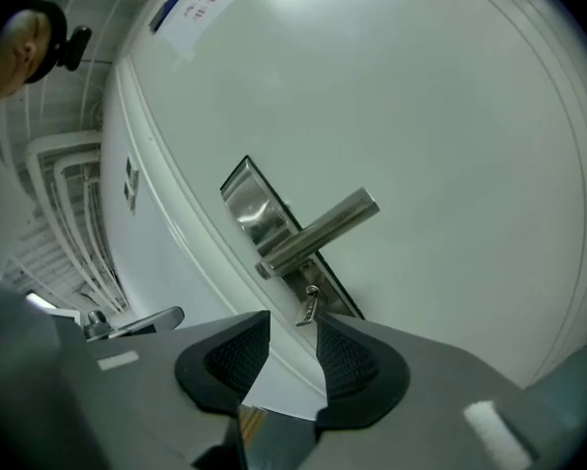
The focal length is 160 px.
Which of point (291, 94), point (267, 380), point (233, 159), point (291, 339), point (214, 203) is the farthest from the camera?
point (267, 380)

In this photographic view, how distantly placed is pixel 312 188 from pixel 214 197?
141mm

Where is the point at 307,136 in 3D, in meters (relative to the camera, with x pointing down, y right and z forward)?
(-0.093, 0.013, 0.134)

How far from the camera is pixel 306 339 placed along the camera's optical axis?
0.239m

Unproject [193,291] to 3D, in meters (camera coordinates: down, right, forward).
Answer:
(0.138, -0.250, 0.338)

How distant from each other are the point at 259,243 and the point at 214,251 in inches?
4.38

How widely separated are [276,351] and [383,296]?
0.814 ft

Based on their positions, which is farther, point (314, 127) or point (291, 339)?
point (291, 339)

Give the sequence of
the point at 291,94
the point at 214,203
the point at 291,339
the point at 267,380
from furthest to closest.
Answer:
1. the point at 267,380
2. the point at 291,339
3. the point at 214,203
4. the point at 291,94

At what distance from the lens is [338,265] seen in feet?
0.539

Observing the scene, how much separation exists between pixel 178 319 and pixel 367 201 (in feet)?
0.842

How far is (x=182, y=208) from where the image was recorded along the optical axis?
241mm

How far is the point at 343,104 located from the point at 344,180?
69 millimetres

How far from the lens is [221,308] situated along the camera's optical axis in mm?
311

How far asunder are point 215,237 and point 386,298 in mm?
252

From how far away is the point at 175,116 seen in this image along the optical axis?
185 millimetres

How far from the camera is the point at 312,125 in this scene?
12.9 cm

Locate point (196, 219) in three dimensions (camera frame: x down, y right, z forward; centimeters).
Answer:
(-2.7, -16.4, 24.0)

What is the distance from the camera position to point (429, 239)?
0.120 metres

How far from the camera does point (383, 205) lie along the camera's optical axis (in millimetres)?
129

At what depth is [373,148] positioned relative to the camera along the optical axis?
0.117 m

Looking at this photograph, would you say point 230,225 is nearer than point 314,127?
No
